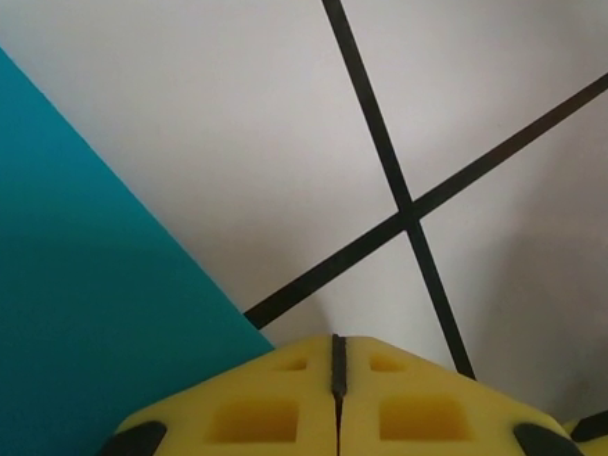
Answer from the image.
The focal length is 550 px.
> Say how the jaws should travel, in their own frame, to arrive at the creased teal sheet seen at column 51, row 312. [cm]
3.6 to the left, 2.5 up, 1.6 back
